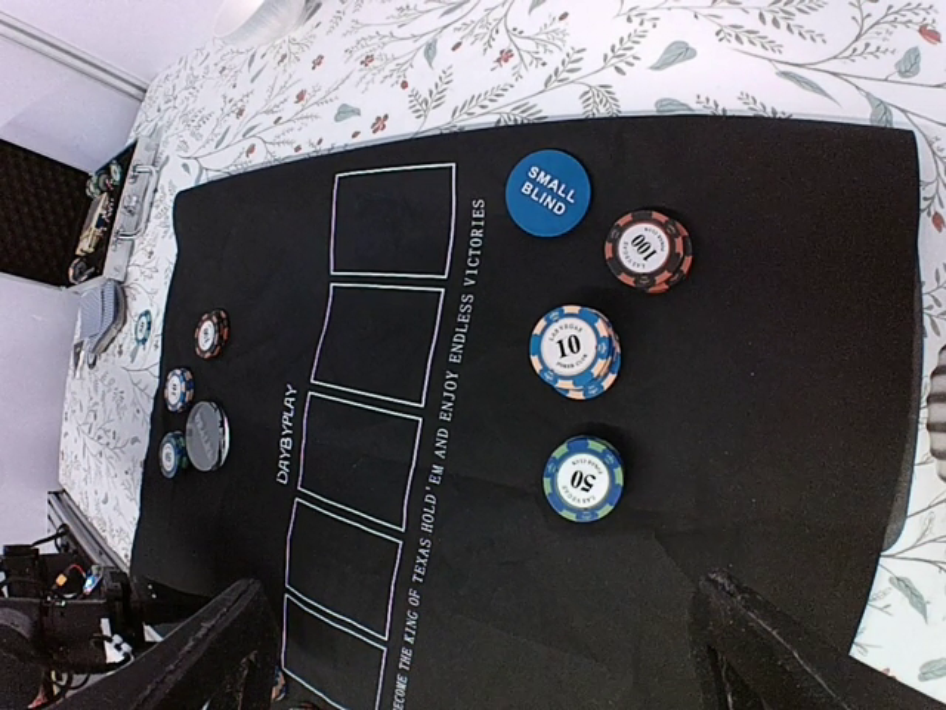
Am I, at my fingertips, closer than 30 cm to the green-and-blue poker chip near <583, 481>? -> yes
